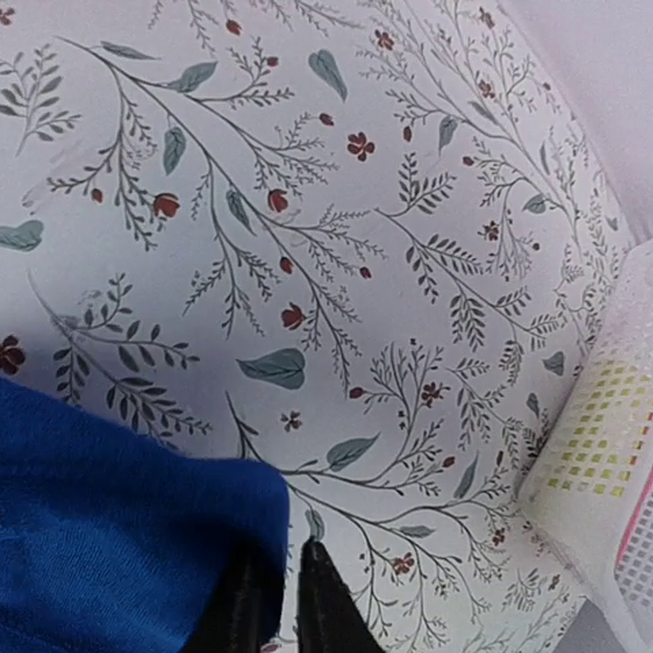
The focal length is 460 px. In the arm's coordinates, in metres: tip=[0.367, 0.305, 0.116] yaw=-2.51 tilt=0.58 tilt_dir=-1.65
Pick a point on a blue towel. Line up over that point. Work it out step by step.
Blue towel: pixel (15, 523)
Going straight down, the gripper lands at: (176, 442)
Gap right in the picture ~ -0.072 m
Gap up in the picture ~ -0.024 m
Picture right, in the arm's axes = (cos(yaw), sin(yaw)) = (cos(-2.51), sin(-2.51)) = (-0.807, -0.590)
Picture up, in the arm's axes = (-sin(yaw), cos(yaw)) = (0.590, -0.807)
Move = gap right * picture right + gap up * picture up = -0.072 * (-0.807, -0.590) + (-0.024) * (0.590, -0.807) = (0.044, 0.062) m
Target = tip + move = (0.367, 0.305) + (0.044, 0.062) = (0.411, 0.367) m
Distance to move = sqrt(0.044**2 + 0.062**2) = 0.076 m
Already lined up (within 0.02 m)? 0.076 >= 0.02, so no
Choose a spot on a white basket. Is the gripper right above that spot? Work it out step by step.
White basket: pixel (644, 374)
Going straight down, the gripper lands at: (176, 442)
Gap right in the picture ~ 0.282 m
Gap up in the picture ~ 0.012 m
Picture right, in the arm's axes = (cos(yaw), sin(yaw)) = (cos(-2.51), sin(-2.51)) = (-0.807, -0.590)
Picture up, in the arm's axes = (-sin(yaw), cos(yaw)) = (0.590, -0.807)
Move = gap right * picture right + gap up * picture up = 0.282 * (-0.807, -0.590) + 0.012 * (0.590, -0.807) = (-0.220, -0.176) m
Target = tip + move = (0.367, 0.305) + (-0.220, -0.176) = (0.147, 0.129) m
Distance to move = sqrt((-0.220)**2 + (-0.176)**2) = 0.282 m
Lined up (within 0.02 m)? 0.282 >= 0.02, so no
